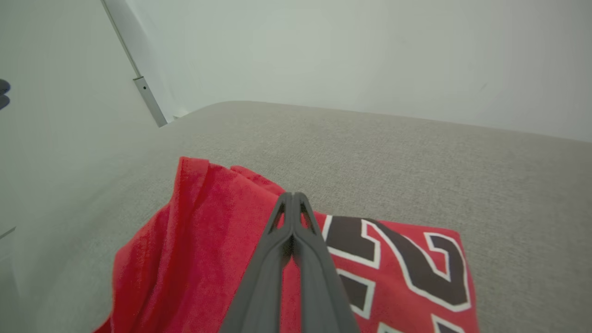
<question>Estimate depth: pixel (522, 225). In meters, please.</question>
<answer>0.157 m</answer>
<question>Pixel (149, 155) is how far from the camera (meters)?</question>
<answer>0.353 m</answer>
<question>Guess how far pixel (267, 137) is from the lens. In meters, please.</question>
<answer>0.324 m</answer>
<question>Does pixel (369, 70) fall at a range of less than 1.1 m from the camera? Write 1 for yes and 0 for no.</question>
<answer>1</answer>
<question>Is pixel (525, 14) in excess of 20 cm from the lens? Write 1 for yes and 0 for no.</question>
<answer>1</answer>
